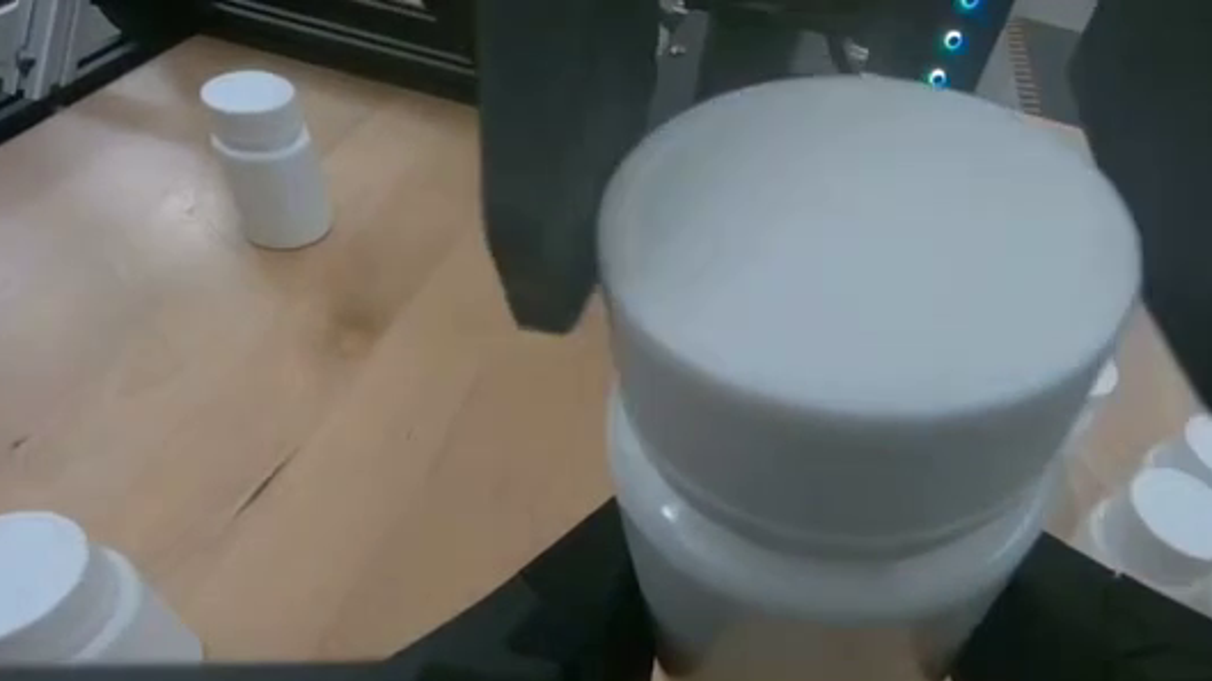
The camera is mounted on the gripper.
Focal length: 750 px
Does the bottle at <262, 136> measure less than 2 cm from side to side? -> nope
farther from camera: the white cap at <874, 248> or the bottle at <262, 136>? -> the bottle
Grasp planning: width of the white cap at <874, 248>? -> ~3.2 cm
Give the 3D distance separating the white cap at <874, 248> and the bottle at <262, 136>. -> ~35.4 cm
